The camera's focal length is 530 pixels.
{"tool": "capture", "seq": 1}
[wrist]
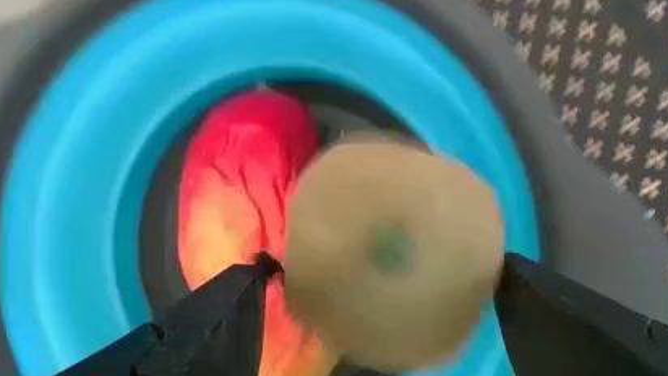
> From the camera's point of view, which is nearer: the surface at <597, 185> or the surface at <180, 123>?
surface at <597, 185>
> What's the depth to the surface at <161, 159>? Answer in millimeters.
222
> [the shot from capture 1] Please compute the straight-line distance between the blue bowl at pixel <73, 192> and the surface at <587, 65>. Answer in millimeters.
206
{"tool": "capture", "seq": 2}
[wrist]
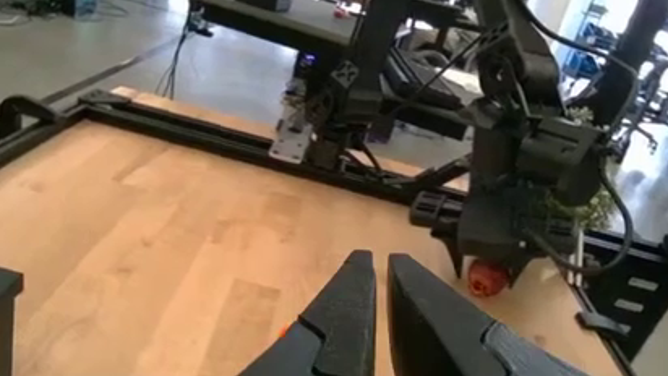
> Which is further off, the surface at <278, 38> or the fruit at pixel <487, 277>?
surface at <278, 38>
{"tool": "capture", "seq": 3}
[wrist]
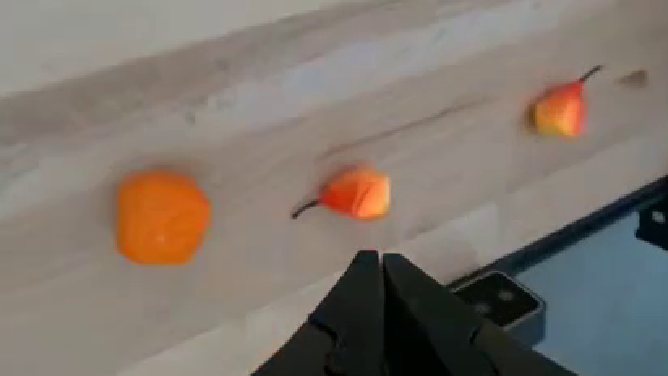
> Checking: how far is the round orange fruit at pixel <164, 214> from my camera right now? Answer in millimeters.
216
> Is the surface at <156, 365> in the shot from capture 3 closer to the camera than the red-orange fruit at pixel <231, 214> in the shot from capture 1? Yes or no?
No
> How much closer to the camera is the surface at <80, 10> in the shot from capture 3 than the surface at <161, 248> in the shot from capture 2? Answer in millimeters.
340
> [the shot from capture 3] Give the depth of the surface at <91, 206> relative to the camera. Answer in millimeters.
226
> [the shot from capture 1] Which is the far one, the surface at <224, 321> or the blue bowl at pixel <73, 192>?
blue bowl at pixel <73, 192>
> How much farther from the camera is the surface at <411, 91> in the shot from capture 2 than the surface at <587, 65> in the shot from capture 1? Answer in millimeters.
936
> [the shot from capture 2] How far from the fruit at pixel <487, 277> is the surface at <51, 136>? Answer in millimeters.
583
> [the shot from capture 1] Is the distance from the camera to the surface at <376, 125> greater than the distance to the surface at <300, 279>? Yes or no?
Yes
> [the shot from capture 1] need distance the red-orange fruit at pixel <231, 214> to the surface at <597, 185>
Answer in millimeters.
115
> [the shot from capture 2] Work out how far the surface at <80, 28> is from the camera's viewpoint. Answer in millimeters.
4360
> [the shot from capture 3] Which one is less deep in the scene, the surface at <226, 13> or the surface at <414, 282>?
surface at <414, 282>
